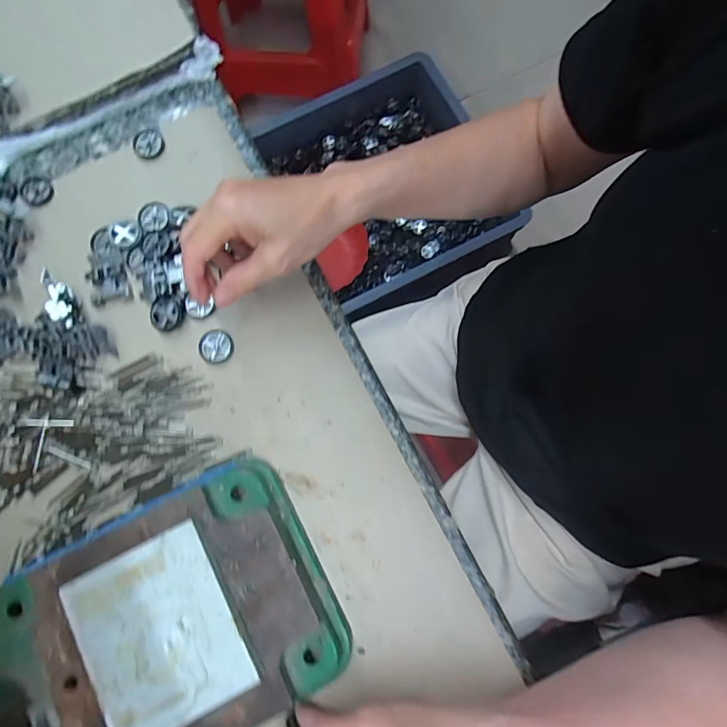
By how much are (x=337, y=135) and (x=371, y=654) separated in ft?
2.936

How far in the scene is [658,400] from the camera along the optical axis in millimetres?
304

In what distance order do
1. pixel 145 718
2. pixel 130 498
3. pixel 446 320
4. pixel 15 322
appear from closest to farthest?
pixel 145 718, pixel 130 498, pixel 15 322, pixel 446 320

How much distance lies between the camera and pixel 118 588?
26.1 centimetres

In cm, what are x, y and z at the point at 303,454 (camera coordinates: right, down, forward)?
(-4.7, 7.2, 32.7)

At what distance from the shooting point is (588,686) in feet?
0.830

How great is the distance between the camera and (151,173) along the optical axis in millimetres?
401

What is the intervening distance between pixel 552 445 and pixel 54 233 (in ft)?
1.566

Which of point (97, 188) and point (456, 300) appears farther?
point (456, 300)

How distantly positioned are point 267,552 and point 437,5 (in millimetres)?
1736

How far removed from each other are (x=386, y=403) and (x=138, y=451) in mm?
199

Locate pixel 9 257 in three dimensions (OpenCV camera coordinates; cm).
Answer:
(-30.2, -9.0, 37.0)

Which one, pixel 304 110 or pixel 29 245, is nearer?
pixel 29 245

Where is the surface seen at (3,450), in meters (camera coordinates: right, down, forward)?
(-0.283, 0.069, 0.330)

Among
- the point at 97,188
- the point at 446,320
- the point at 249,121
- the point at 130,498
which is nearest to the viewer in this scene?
the point at 130,498

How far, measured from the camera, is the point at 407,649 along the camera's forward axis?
0.295 meters

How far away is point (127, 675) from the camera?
0.248 metres

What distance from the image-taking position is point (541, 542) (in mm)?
438

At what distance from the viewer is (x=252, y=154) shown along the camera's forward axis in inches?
15.70

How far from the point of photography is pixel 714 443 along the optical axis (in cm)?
28.3

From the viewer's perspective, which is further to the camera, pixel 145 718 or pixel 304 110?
pixel 304 110

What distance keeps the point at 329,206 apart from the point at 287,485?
205 mm

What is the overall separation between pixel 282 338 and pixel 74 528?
21.5cm
